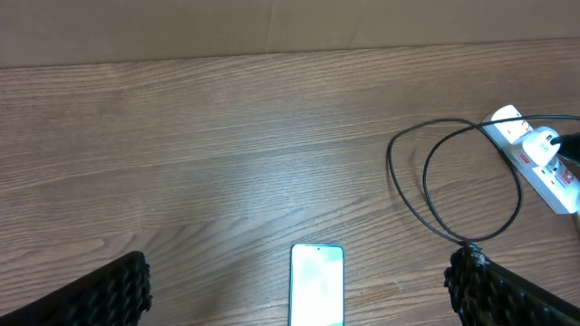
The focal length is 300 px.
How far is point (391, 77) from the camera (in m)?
0.517
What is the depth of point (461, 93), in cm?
53.7
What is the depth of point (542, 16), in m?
0.522
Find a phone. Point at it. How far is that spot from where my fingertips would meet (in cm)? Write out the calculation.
Where the fingertips would meet: at (287, 267), depth ≈ 9.5 cm
Phone: at (317, 267), depth ≈ 41.1 cm
Ahead = object depth - fingertip depth = 41.1 - 9.5 = 31.6 cm
Right of the fingertips ≈ 3.9 cm
Down from the fingertips ≈ 11.1 cm
Straight-line distance = √(ahead² + right² + down²) = √(31.6² + 3.9² + 11.1²) = 33.7 cm
